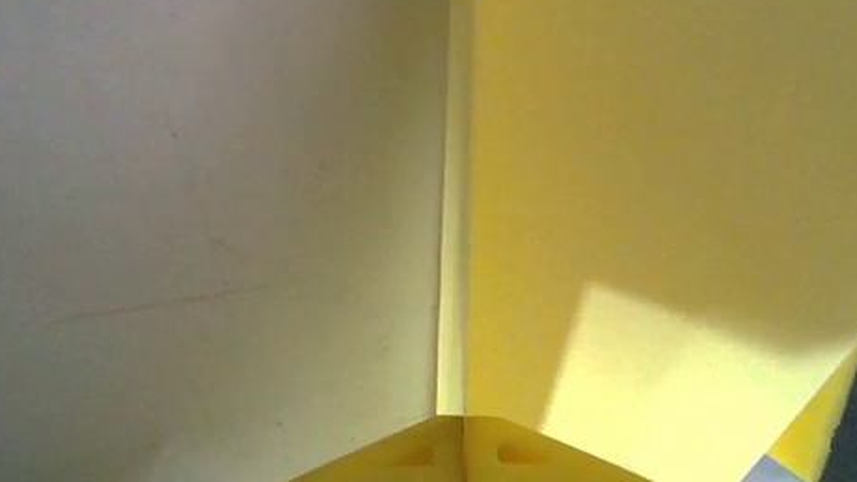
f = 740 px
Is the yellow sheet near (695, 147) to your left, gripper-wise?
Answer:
No
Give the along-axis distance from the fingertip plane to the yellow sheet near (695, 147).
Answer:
3.6 cm more.
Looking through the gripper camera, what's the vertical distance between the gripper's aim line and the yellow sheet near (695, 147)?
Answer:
Roughly 2.8 cm up.
